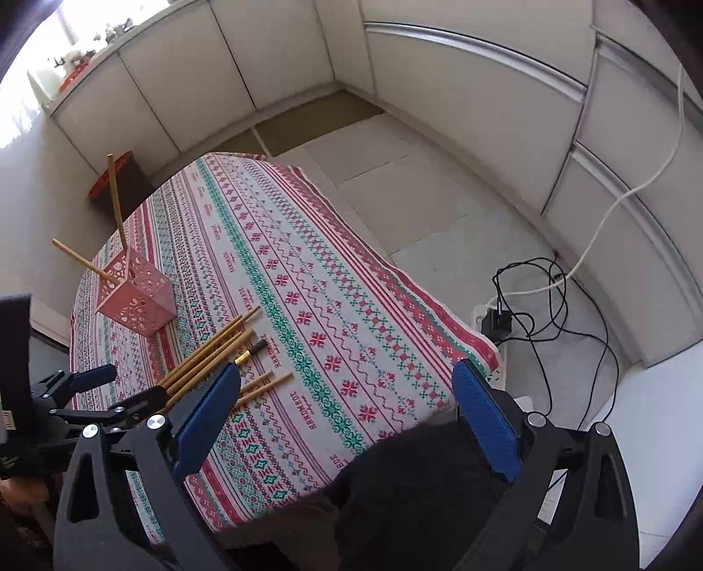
what's the gap in depth from the point at (207,491) to the point at (374,223)
Answer: approx. 45.6 cm
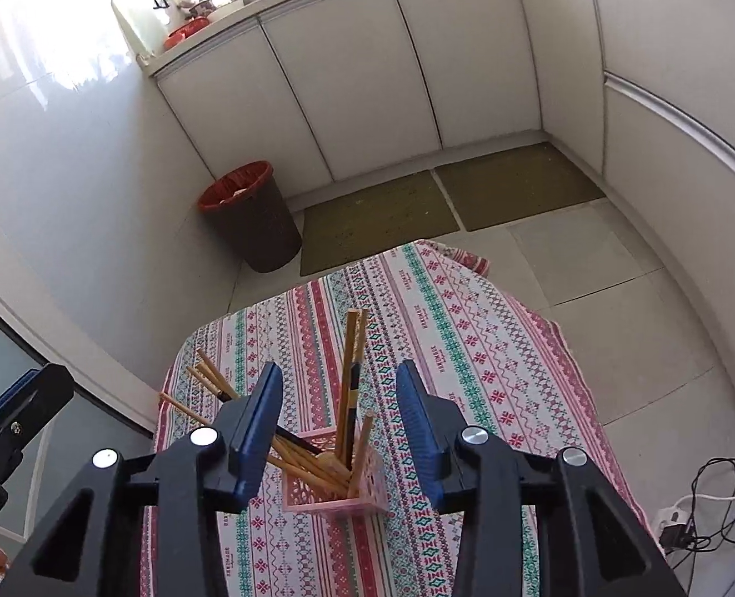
what's the gap in depth from the point at (46,314) to the point at (535,206)
Answer: approx. 59.1 cm
